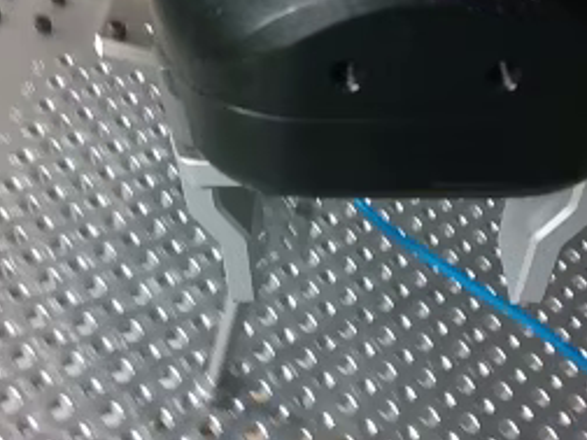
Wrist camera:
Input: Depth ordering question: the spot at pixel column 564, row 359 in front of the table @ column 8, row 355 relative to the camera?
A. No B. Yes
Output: A
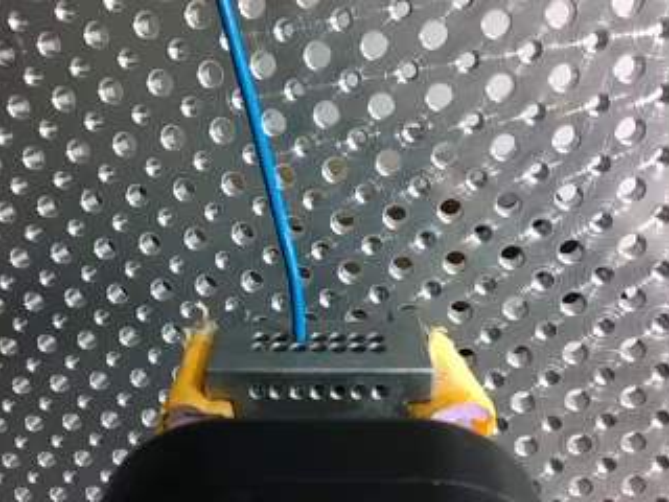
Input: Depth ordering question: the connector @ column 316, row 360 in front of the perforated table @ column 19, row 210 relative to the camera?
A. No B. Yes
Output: B
